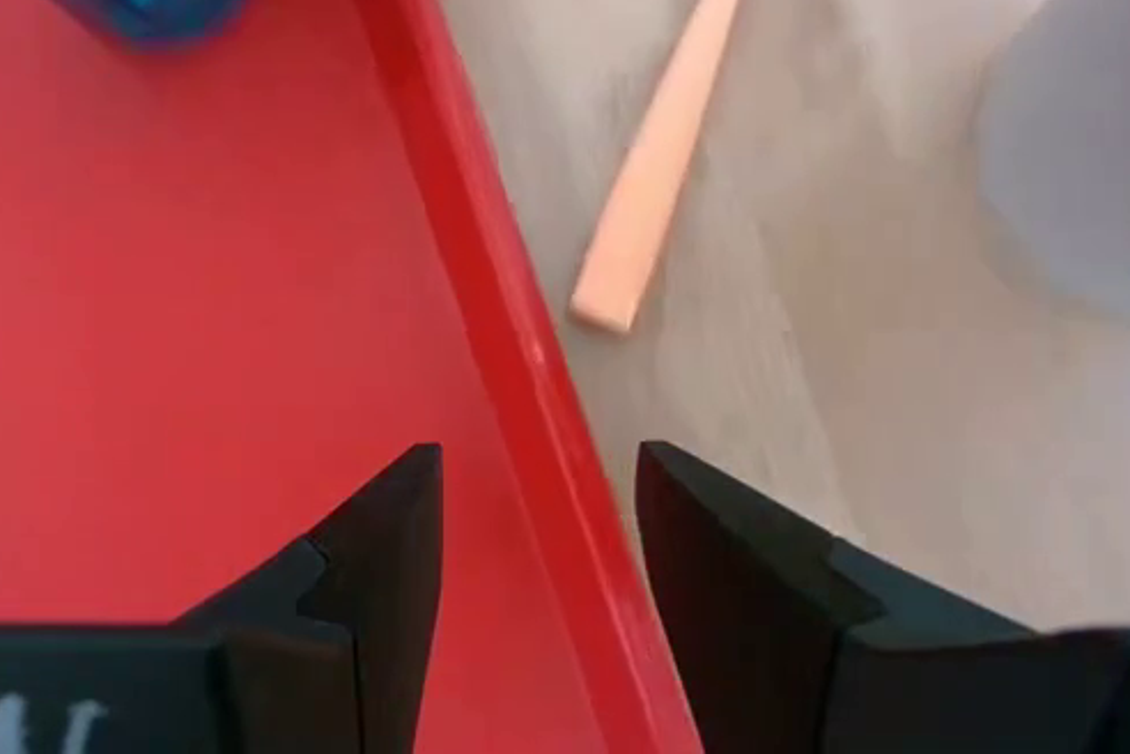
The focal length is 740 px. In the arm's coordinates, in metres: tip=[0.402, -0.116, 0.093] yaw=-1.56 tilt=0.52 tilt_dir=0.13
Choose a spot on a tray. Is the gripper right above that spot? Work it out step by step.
Tray: pixel (132, 281)
Going straight down, the gripper lands at: (530, 465)
Error right in the picture ≈ -0.115 m
Error up in the picture ≈ 0.052 m
Picture right, in the arm's axes = (cos(yaw), sin(yaw)) = (cos(-1.56), sin(-1.56)) = (0.011, -1.000)
Picture up, in the arm's axes = (-sin(yaw), cos(yaw)) = (1.000, 0.011)
Move = error right * picture right + error up * picture up = -0.115 * (0.011, -1.000) + 0.052 * (1.000, 0.011) = (0.051, 0.116) m
Goal = tip + move = (0.402, -0.116) + (0.051, 0.116) = (0.453, 0.000) m
Distance to move = sqrt(0.051^2 + 0.116^2) = 0.127 m
Lined up (within 0.02 m)? 0.127 >= 0.02, so no
